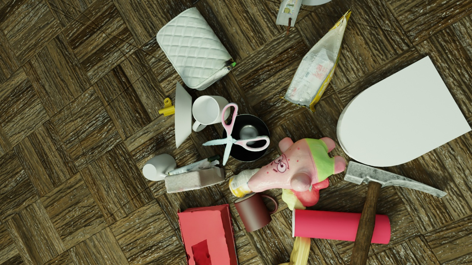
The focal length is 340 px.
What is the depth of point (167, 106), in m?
0.939
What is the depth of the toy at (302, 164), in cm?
81.2
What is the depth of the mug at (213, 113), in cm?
89.3
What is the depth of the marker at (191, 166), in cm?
92.3
